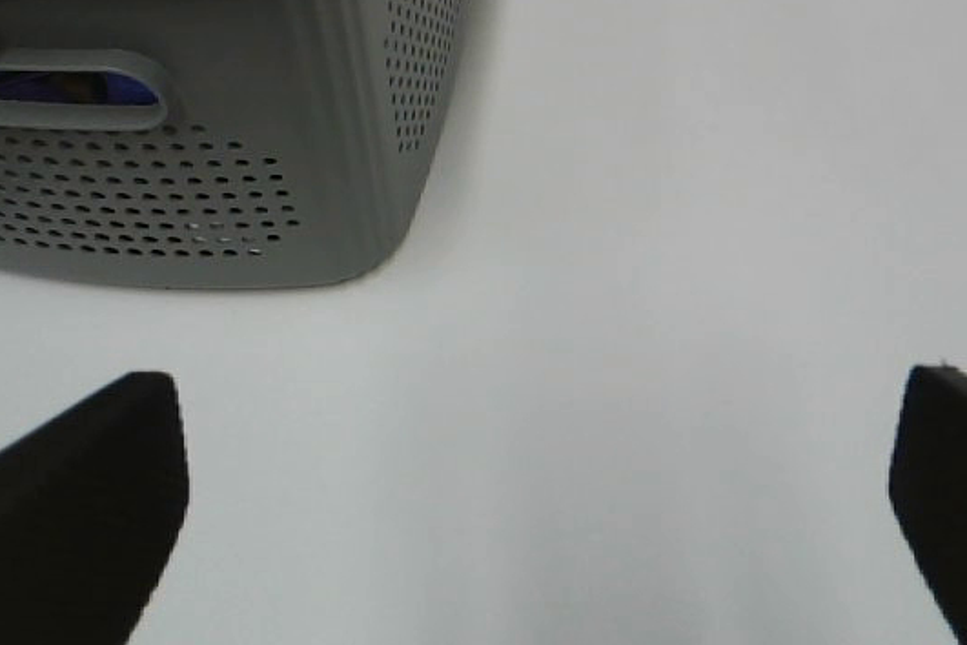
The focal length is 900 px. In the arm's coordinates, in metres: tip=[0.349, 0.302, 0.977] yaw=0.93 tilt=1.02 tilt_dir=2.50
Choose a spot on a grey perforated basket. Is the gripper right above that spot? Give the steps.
Grey perforated basket: at (237, 110)
Spot straight below the gripper: below the image
Gap right in the image ≈ -0.106 m
Gap up in the image ≈ 0.173 m
Image right, in the arm's axes = (cos(yaw), sin(yaw)) = (cos(0.93), sin(0.93)) = (0.598, 0.802)
Image up, in the arm's axes = (-sin(yaw), cos(yaw)) = (-0.802, 0.598)
Move = gap right × image right + gap up × image up = -0.106 × (0.598, 0.802) + 0.173 × (-0.802, 0.598) = (-0.202, 0.018) m
New position = tip + move = (0.349, 0.302) + (-0.202, 0.018) = (0.147, 0.320) m
Distance to move = √((-0.202)² + 0.018²) = 0.203 m
Lined up (within 0.02 m)? 0.203 ≥ 0.02, so no
